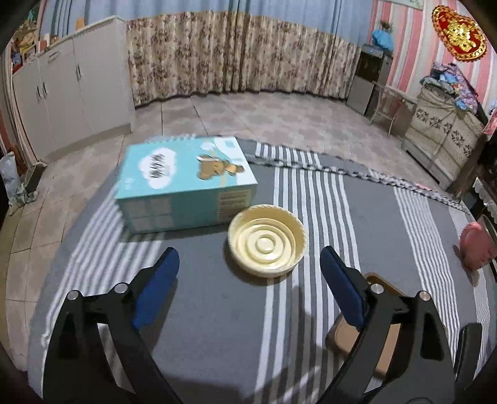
**What distance is there between the object at column 267, row 244 and the teal carton at column 186, row 190?**
~6.9 cm

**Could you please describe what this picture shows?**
A black gripper with blue pads reaches over a round table covered in a grey and white striped cloth, with a teal box and a round cream ridged dish on it, in a tiled room with patterned curtains.

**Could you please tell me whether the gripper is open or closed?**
The gripper is open.

**From where this photo was taken, how far away is the teal carton at column 186, row 190?**
~12.4 cm

